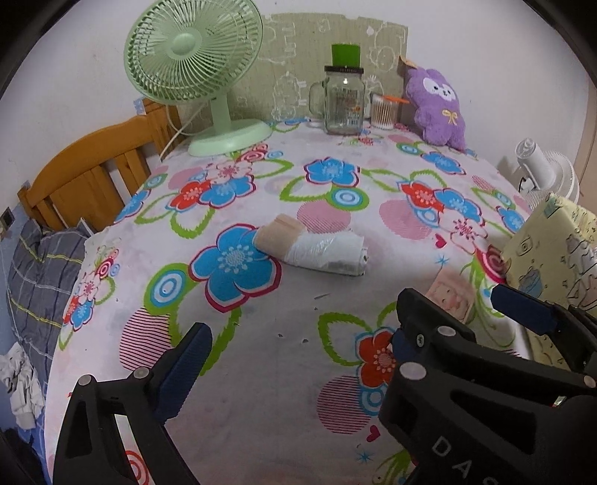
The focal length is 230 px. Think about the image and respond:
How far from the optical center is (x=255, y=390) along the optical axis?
0.122 meters

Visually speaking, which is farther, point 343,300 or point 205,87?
point 205,87

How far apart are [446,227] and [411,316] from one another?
0.588 feet

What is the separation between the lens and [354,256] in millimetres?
162

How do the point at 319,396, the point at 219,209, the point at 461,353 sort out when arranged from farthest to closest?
the point at 219,209, the point at 319,396, the point at 461,353

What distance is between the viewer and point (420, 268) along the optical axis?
177 mm

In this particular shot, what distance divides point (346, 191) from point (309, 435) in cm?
23.7

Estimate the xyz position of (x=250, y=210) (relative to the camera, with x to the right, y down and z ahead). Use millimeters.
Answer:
(-54, -54, 237)

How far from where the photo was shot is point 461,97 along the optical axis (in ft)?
1.278

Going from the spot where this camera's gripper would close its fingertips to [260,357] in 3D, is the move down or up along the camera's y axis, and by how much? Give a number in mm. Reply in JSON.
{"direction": "down", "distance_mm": 27}

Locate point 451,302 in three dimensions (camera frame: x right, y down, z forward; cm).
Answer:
(11.2, 3.1, 14.3)

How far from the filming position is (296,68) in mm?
379

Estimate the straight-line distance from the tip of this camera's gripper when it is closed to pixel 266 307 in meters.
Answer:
0.039

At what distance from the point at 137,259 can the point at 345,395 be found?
23.1cm

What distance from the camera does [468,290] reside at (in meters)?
0.150

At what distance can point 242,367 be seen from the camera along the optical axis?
132 millimetres

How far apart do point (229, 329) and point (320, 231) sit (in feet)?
0.383

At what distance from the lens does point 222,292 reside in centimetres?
17.0

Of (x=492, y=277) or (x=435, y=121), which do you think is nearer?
(x=492, y=277)

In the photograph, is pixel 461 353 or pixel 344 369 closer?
pixel 461 353

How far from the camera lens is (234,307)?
16.1 centimetres

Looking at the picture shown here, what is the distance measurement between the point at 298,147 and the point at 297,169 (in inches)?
3.24

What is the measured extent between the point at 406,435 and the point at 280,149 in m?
0.380

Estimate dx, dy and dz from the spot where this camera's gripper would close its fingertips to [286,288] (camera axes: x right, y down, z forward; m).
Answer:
(-0.011, -0.014, 0.041)

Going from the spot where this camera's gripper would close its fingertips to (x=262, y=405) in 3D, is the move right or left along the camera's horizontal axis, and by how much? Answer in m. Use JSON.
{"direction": "left", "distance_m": 0.023}

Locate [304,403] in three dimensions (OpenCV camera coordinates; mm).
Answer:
(2, 84, 117)

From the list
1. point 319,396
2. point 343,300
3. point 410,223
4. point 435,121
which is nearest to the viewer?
point 319,396
